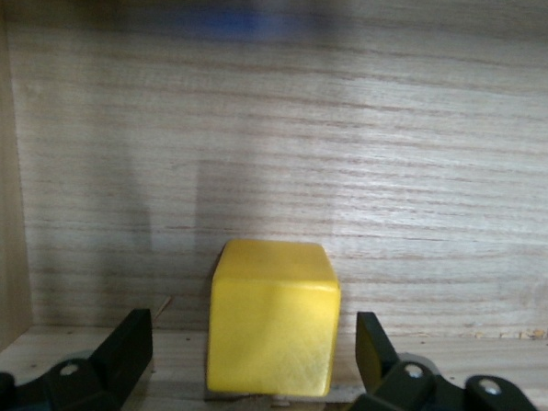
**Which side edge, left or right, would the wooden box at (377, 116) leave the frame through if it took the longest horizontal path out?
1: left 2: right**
1

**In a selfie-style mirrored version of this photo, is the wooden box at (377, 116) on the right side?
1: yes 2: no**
2

